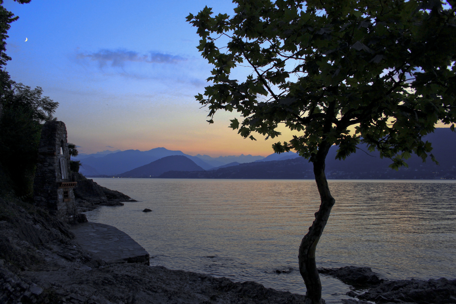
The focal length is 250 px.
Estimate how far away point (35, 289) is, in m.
3.986
